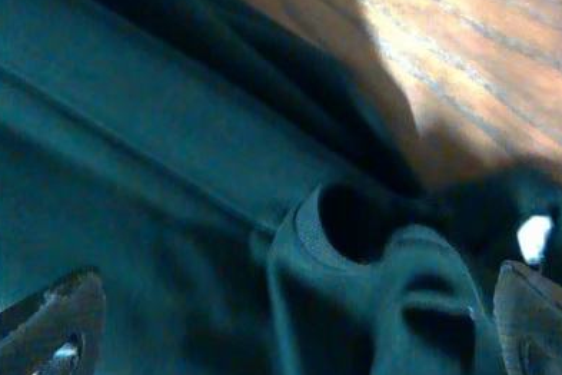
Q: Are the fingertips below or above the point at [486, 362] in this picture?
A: above
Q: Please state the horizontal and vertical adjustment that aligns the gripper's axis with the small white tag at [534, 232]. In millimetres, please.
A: 101 to the right / 49 down
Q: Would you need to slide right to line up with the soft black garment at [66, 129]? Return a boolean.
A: false
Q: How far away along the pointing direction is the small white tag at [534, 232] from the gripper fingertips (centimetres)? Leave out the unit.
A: 9.0
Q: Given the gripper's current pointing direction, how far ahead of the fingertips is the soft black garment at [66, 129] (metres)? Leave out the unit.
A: 0.133
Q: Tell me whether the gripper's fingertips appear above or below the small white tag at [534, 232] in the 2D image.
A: below
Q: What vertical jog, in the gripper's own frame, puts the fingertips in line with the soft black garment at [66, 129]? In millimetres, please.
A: 21 down
